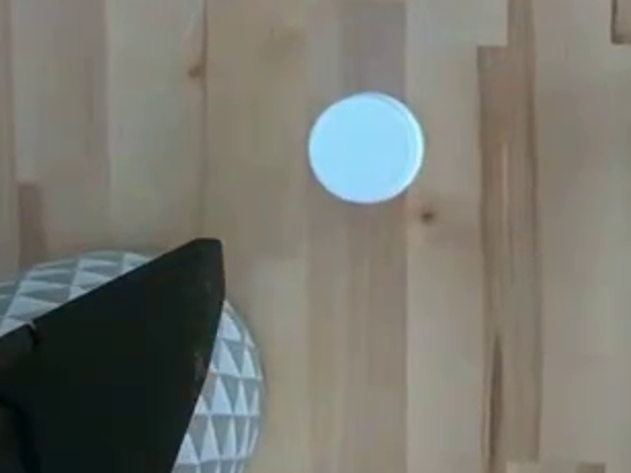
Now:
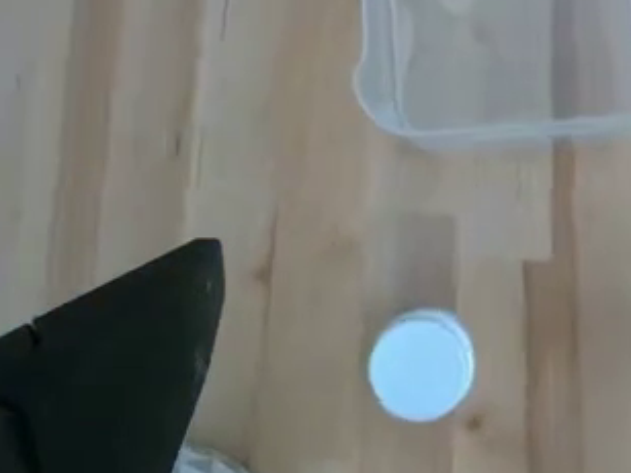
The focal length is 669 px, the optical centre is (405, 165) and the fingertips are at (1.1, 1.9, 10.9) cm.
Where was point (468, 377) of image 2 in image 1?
[418, 159]
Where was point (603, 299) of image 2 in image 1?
[563, 85]
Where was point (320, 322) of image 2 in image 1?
[263, 120]
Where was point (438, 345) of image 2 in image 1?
[386, 122]
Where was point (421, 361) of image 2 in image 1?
[367, 135]
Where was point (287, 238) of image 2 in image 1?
[221, 32]
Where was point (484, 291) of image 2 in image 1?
[436, 78]
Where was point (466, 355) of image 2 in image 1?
[416, 138]
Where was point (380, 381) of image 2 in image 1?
[320, 161]
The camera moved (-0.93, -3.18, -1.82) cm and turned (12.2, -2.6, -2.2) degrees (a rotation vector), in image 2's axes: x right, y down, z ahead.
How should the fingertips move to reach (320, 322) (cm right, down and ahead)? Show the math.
Match in image 1: (263, 120)
Lens distortion: small
Corrected for the turn = (263, 120) rotated by (-12.2, 2.6, 2.2) degrees = (293, 258)
Disparity in y = 258 - 322 = -64 px
Pixels from centre = 258 - 165 = 93 px
Depth = (focal length · move down - pixels from centre · move ahead) / disparity = (669 · (-3.18) - 93 · (-1.82)) / (-64) = (-2127.42 - (-169.26)) / (-64) = -1958.16 / (-64) = 30.6 cm
Right of the camera = (x - centre x) · depth / focal length = (320 - 405) · 30.6 / 669 = -3.9 cm
Down from the camera = (y - centre y) · depth / focal length = (322 - 165) · 30.6 / 669 = 7.2 cm
Offset = (right, down, depth) - fingertips = (-3.9, 7.2, 30.6) - (1.1, 1.9, 10.9) = (-5.0, 5.3, 19.7) cm
Would closing now pinch that exact spot? no
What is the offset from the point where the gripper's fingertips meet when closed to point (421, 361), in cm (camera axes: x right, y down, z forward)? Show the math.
Match in image 1: (367, 135)
Lens distortion: small
Corrected for the turn = (367, 135) rotated by (-12.2, 2.6, 2.2) degrees = (396, 278)
Disparity in y = 278 - 361 = -83 px
Pixels from centre = 278 - 165 = 113 px
Depth = (focal length · move down - pixels from centre · move ahead) / disparity = (669 · (-3.18) - 113 · (-1.82)) / (-83) = (-2127.42 - (-205.66)) / (-83) = -1921.76 / (-83) = 23.2 cm
Right of the camera = (x - centre x) · depth / focal length = (421 - 405) · 23.2 / 669 = 0.6 cm
Down from the camera = (y - centre y) · depth / focal length = (361 - 165) · 23.2 / 669 = 6.8 cm
Offset = (right, down, depth) - fingertips = (0.6, 6.8, 23.2) - (1.1, 1.9, 10.9) = (-0.5, 4.9, 12.3) cm
Would closing now pinch that exact spot? no
